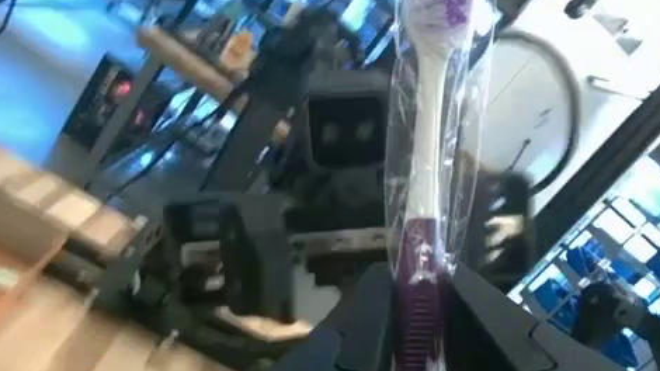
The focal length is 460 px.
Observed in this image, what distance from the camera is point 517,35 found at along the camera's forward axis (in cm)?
453.2

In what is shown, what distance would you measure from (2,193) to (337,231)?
0.532 metres

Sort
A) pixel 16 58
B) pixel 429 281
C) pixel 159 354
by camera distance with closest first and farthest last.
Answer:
pixel 429 281, pixel 159 354, pixel 16 58

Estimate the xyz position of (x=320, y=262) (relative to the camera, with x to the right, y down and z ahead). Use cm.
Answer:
(-0.4, 3.9, 23.5)

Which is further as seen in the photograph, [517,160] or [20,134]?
[517,160]

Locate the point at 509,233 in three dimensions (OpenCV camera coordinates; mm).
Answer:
(93, 25, 228)

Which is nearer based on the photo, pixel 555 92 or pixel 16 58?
pixel 16 58

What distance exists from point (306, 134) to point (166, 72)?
5.597 feet

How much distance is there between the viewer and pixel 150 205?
7.891ft

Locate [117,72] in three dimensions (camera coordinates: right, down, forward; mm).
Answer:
(-1018, -543, 2334)

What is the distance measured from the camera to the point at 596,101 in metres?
4.250

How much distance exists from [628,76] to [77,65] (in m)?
4.537

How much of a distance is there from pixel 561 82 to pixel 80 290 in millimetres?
4816

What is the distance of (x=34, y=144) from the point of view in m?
2.274

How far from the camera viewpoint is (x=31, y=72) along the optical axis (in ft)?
9.113

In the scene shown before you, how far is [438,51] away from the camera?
95 mm

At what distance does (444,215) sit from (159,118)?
9.296ft

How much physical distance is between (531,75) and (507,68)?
0.253 metres

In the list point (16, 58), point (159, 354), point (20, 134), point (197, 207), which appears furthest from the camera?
point (16, 58)

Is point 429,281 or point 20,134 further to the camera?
point 20,134

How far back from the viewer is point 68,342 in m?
0.530

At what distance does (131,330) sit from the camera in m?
0.593

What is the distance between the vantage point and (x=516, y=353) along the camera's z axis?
2.38 inches
